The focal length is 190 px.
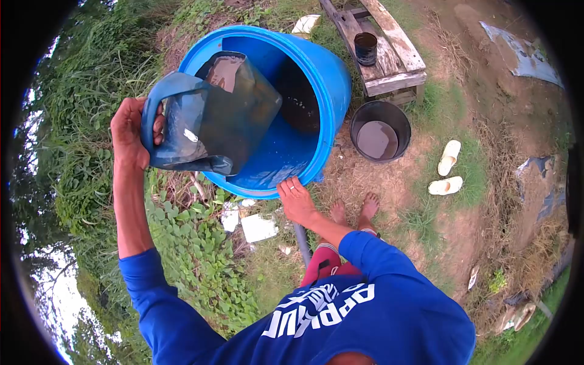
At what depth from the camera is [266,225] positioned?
54.91 inches

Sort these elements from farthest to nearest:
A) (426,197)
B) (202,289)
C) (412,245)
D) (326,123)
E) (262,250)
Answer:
(202,289) > (262,250) > (412,245) > (426,197) > (326,123)

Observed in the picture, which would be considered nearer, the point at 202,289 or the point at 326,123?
the point at 326,123

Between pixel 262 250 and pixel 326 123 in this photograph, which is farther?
pixel 262 250

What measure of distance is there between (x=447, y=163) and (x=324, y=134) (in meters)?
1.036

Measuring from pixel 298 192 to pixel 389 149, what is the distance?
906 millimetres

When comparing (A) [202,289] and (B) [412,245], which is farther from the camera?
(A) [202,289]

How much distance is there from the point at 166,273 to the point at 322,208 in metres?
2.625

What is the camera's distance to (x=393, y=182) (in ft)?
3.683

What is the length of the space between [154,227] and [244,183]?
1.729 meters

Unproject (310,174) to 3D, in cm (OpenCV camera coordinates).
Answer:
(4.0, -4.5, 51.5)

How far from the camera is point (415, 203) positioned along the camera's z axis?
3.531 ft

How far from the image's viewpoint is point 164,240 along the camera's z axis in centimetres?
165.0

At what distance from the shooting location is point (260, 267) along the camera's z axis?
1444 mm

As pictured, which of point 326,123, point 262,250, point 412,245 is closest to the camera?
point 326,123

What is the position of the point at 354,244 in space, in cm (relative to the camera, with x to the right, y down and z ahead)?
(13.4, 12.2, 39.9)

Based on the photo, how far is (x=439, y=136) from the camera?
0.947 metres

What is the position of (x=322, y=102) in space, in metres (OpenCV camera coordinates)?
(0.062, -0.204, 0.395)

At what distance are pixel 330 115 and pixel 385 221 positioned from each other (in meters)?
1.000

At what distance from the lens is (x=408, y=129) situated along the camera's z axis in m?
0.758

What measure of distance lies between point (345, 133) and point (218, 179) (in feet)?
3.014

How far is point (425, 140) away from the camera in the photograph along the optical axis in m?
1.004

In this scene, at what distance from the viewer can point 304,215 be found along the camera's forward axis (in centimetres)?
52.7
